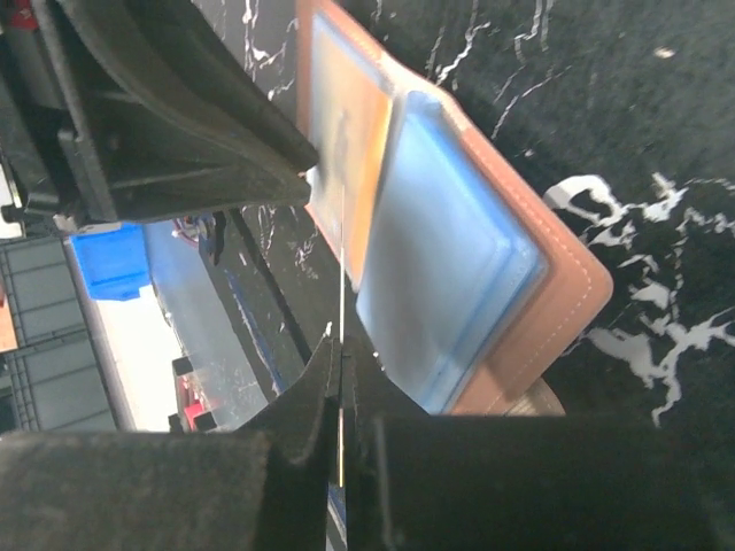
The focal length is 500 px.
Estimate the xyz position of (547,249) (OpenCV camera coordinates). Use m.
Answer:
(0.042, -0.006, 0.119)

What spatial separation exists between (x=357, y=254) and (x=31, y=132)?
0.117 m

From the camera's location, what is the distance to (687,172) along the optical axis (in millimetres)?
102

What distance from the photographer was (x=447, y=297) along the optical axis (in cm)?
14.5

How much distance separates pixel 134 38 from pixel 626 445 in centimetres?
16.1

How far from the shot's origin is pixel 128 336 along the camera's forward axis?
6.872ft

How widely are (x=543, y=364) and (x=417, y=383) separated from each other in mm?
54

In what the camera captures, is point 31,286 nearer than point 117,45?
No

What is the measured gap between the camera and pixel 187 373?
2.761ft

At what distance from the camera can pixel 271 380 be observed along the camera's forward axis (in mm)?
408

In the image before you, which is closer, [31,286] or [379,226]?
[379,226]

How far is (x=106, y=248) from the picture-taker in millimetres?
848

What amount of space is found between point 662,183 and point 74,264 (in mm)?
2796

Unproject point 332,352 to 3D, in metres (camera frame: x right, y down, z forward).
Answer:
(-0.009, 0.019, 0.124)

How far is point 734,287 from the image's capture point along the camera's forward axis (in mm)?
100

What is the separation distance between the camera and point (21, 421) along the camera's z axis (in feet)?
6.790

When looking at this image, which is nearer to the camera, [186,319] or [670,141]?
[670,141]

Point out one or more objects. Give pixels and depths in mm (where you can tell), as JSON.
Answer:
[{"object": "black marbled bench", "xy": [689, 138], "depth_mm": 100}, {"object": "thin card", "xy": [342, 287]}, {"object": "open card holder", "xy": [459, 251], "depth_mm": 136}]
